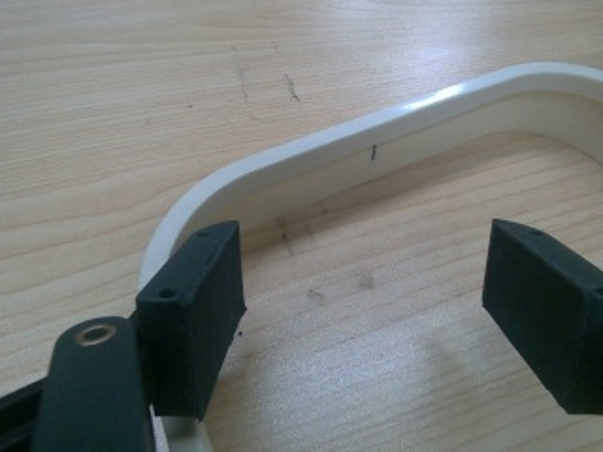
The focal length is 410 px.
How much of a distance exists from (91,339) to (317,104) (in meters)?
0.140

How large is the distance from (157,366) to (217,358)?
0.014 m

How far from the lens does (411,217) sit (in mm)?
145

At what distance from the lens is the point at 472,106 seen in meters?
0.145

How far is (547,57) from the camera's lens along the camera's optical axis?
0.657ft

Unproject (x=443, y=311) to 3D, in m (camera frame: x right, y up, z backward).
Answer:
(0.044, -0.027, -0.125)

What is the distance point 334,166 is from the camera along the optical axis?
14.2 cm

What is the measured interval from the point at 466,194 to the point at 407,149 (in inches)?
1.09

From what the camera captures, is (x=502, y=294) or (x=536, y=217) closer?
(x=502, y=294)

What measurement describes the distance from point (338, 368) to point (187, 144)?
106 millimetres

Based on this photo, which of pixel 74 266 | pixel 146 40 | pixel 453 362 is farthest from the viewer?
pixel 146 40

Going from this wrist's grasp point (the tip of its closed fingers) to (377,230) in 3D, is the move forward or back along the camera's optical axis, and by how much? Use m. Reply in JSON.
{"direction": "forward", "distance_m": 0.029}

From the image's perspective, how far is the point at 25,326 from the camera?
0.125m

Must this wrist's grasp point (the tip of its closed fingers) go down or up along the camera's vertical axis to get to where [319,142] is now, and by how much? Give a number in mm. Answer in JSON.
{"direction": "up", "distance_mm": 34}

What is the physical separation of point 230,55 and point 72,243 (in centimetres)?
11.5

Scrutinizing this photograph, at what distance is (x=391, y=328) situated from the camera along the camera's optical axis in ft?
0.400

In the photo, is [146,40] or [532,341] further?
[146,40]

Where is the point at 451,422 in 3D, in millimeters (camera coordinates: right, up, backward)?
(40, -53, -107)

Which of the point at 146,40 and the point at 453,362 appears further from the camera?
the point at 146,40

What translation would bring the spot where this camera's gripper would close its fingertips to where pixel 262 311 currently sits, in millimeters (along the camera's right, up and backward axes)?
(-27, -19, -13)

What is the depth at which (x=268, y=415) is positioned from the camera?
0.109 metres

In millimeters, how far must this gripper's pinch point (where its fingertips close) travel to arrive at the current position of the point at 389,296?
24

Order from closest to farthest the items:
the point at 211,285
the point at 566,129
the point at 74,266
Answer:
the point at 211,285, the point at 74,266, the point at 566,129

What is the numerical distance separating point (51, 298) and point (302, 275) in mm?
77

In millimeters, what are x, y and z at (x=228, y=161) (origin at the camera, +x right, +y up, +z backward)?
(-28, 25, -162)

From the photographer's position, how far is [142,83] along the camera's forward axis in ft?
0.618

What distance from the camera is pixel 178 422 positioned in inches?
2.94
